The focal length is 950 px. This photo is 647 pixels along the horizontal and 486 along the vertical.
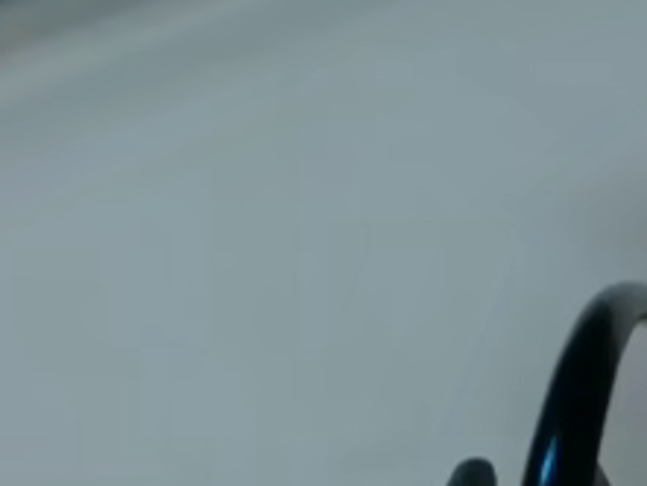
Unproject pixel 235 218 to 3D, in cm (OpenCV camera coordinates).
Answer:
(-3.0, -0.9, 35.4)

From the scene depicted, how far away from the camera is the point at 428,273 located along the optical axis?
1.224ft

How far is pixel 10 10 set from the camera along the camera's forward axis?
34.3 centimetres

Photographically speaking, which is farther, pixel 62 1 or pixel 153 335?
pixel 153 335

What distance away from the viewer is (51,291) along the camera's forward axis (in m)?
0.37

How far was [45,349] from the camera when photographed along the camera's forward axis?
0.38 m

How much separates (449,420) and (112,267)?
0.516ft

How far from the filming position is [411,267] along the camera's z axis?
0.37 meters

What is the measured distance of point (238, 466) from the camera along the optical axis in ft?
1.39

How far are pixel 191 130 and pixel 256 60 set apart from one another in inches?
1.32

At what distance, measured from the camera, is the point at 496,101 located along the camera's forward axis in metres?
0.33

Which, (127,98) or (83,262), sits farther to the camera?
(83,262)

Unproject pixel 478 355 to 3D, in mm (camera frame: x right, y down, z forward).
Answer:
(66, 48, 399)

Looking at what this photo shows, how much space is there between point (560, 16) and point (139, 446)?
0.24 meters

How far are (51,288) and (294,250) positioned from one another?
0.284 ft

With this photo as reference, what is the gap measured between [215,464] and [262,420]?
31 mm

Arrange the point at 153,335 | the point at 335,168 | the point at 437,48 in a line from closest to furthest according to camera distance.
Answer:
1. the point at 437,48
2. the point at 335,168
3. the point at 153,335

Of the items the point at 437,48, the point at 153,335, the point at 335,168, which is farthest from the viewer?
the point at 153,335

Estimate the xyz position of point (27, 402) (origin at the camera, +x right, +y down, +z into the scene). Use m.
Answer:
(-0.110, 0.061, 0.395)

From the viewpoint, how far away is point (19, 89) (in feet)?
1.07

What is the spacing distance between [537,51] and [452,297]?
108 mm

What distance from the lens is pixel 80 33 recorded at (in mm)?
325

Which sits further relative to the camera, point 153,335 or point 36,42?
point 153,335
